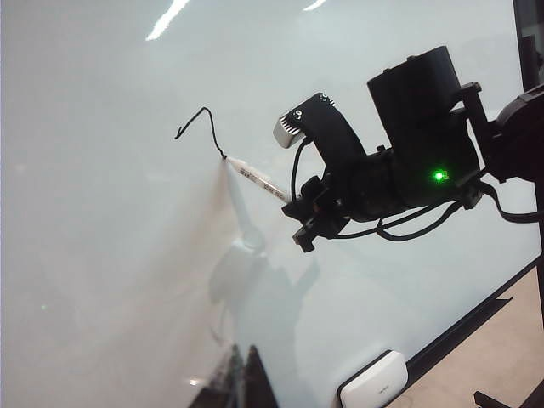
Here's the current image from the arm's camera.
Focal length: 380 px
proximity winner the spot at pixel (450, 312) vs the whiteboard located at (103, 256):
the whiteboard located at (103, 256)
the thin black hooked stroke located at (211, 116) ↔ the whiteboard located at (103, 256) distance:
20 centimeters
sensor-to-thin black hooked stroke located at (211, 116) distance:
46 centimeters
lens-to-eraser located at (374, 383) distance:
60 centimeters
